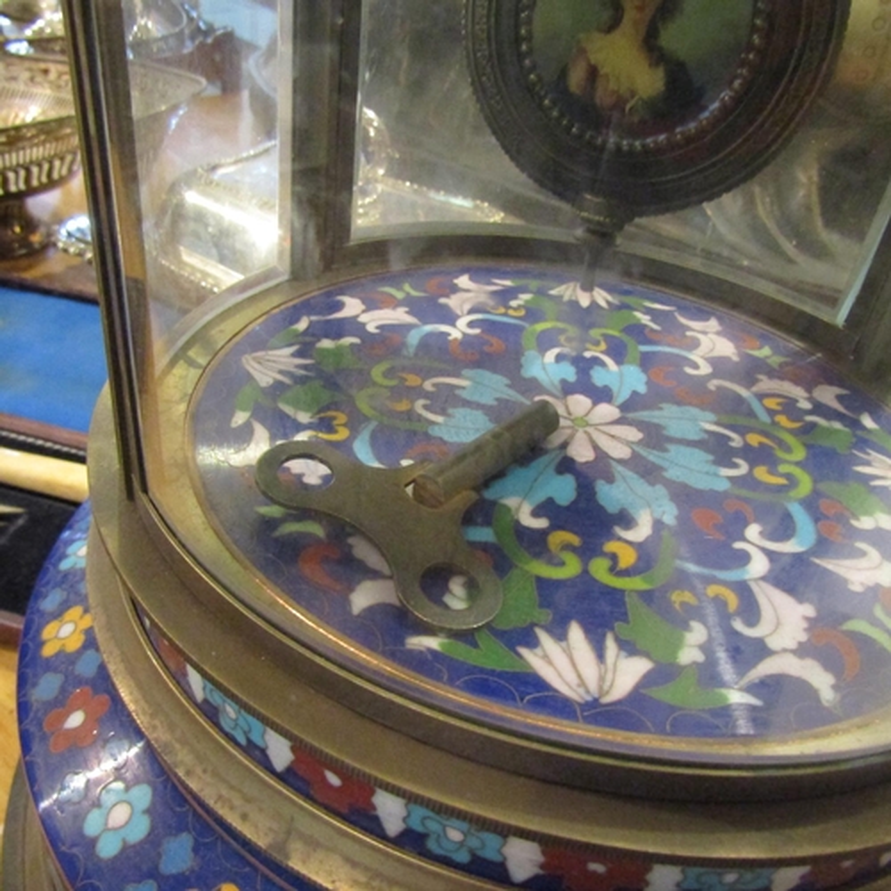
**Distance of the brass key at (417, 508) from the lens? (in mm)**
It's 208 mm away.

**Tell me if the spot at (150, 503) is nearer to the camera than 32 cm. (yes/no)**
yes

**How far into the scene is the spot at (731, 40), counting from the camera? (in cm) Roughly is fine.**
That's 21 cm.

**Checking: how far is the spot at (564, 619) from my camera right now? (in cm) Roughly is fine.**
20 cm from the camera.

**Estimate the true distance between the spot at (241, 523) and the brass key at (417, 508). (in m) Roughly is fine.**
approx 0.03 m

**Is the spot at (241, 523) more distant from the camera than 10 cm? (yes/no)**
yes

